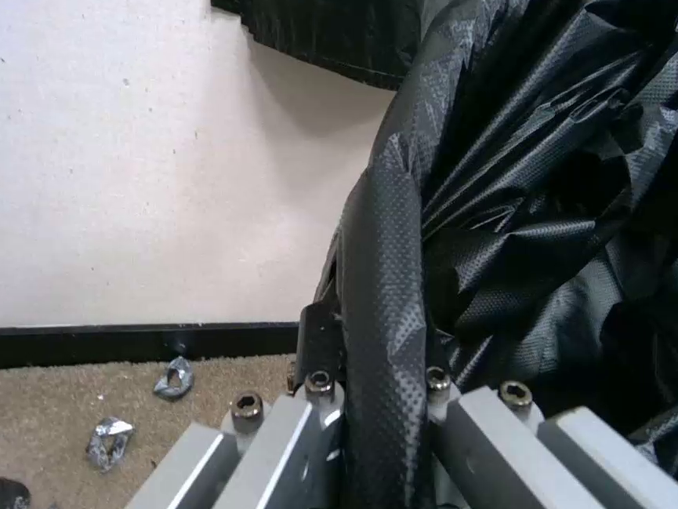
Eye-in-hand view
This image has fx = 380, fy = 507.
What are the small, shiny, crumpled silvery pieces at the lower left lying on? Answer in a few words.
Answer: on a brown carpet-like surface
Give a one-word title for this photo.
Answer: Gripping
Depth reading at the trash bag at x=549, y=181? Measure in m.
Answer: 0.182
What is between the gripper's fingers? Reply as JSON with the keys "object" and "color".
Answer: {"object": "plastic bag", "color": "black"}
